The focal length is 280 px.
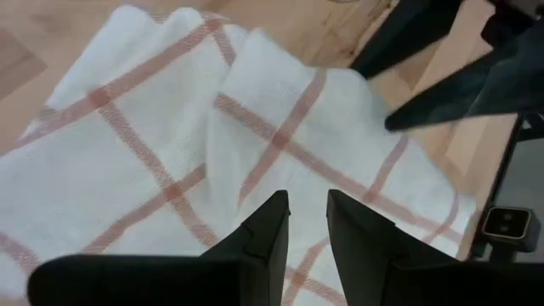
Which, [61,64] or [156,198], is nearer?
[156,198]

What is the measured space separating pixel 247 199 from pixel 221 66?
0.08 meters

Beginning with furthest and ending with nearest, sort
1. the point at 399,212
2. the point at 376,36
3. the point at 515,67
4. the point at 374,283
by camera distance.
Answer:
the point at 399,212, the point at 376,36, the point at 515,67, the point at 374,283

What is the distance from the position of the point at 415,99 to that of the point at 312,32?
217 millimetres

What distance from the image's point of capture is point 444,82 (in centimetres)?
11.9

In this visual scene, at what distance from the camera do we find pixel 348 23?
1.093ft

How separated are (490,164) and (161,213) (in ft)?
1.48

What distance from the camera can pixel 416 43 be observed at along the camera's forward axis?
151mm

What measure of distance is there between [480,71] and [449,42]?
35.1 centimetres

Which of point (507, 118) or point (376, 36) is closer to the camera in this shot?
point (376, 36)

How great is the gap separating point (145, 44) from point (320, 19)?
22.6 cm

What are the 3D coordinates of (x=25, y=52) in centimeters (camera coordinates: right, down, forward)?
(-18.0, -7.5, 19.7)

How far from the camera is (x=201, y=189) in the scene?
15.8cm

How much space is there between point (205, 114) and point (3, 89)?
154 millimetres

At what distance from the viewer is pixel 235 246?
6.3 centimetres

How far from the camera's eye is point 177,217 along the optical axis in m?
0.16

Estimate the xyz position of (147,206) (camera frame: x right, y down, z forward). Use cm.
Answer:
(-7.2, 2.9, 15.5)

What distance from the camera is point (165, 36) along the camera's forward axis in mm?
151

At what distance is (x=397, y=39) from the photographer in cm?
13.9

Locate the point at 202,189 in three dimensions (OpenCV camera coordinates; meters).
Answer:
(-0.041, 0.019, 0.158)

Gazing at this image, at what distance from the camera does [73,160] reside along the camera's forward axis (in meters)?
0.16

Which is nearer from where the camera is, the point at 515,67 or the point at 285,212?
the point at 285,212

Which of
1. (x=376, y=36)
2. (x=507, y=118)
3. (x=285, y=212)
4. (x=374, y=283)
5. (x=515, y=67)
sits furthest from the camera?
(x=507, y=118)
